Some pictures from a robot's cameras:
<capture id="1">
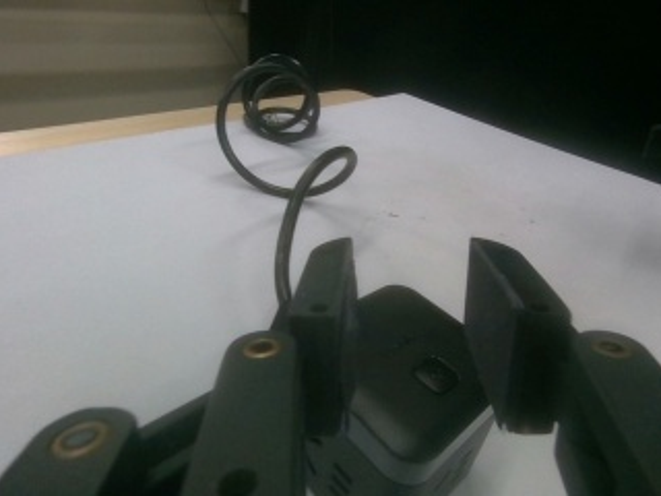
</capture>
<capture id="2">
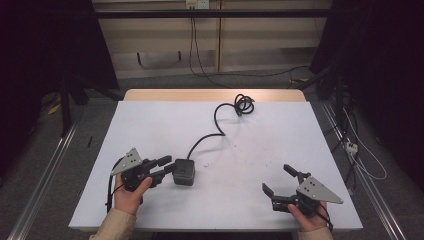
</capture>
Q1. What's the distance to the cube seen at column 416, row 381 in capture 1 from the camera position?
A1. About 13.6 cm

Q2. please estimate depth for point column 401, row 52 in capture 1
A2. About 101.6 cm

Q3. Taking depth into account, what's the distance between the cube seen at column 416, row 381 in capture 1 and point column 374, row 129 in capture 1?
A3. About 41.0 cm

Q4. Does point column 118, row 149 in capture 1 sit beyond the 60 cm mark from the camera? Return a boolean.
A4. False

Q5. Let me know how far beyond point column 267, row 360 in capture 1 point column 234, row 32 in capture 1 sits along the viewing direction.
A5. About 158.1 cm

